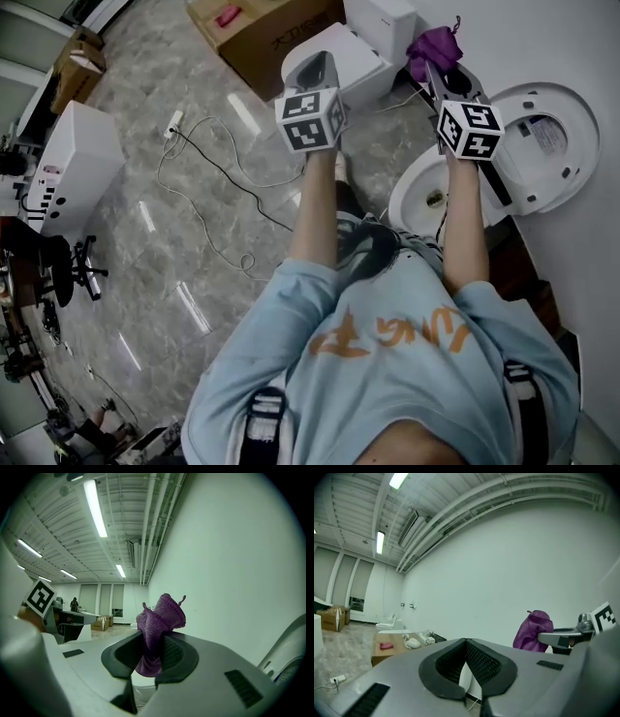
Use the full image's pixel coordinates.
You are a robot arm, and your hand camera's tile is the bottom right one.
1. How far is the surface at (447, 621) from where the picture was taken in cm? Tell me briefly.
Its depth is about 103.2 centimetres.
2. What's the z-distance of the surface at (477, 535) from the camera in cm? Tell me briefly.
Looks like 108.0 centimetres.
3. How long would a straight line from the surface at (447, 621) to the surface at (477, 535) be in cm? Tell me briefly.
Looks like 132.7 centimetres.
4. By how much does the camera's distance to the surface at (424, 607) exceed its distance to the surface at (480, 560) in cm? Tell me briefly.
It's 52.6 centimetres deeper.
5. Can you estimate how far the surface at (425, 651) is from the surface at (466, 571) in cm? Tell me briefly.
roughly 103.5 centimetres
6. Tell me how far into the scene the surface at (425, 651) sits, measured from the camera. [cm] Tell me briefly.
Roughly 6.6 centimetres from the viewpoint.
